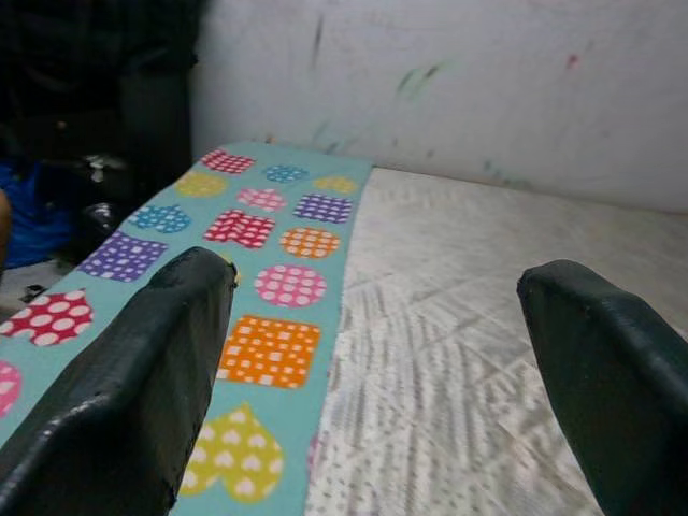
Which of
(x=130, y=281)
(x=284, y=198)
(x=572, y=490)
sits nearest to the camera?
(x=572, y=490)

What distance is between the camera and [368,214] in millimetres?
1092

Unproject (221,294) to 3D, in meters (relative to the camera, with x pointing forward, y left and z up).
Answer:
(0.091, 0.026, -0.009)

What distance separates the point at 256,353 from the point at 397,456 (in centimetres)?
24.6

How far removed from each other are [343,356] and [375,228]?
439 mm

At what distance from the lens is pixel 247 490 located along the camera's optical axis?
0.462 m

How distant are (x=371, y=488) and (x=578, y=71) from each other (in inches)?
49.96

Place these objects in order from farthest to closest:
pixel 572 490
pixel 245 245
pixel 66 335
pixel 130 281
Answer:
pixel 245 245, pixel 130 281, pixel 66 335, pixel 572 490

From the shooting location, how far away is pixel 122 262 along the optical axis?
788 mm

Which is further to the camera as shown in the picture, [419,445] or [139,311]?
[419,445]

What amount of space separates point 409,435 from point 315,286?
332 millimetres

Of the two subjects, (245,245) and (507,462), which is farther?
(245,245)

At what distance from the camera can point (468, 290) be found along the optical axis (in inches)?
33.57

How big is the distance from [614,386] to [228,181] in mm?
1137

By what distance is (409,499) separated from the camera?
477 mm

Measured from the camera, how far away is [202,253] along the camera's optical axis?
9.3cm

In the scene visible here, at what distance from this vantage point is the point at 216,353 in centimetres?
9.2

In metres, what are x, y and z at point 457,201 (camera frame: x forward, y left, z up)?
(1.248, -0.318, 0.145)

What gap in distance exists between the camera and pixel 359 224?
103.9 centimetres

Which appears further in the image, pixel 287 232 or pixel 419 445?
pixel 287 232

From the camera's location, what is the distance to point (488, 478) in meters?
0.509

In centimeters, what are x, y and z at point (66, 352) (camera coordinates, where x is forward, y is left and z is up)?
(59.6, 38.0, -13.5)

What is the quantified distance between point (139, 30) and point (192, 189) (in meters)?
0.364
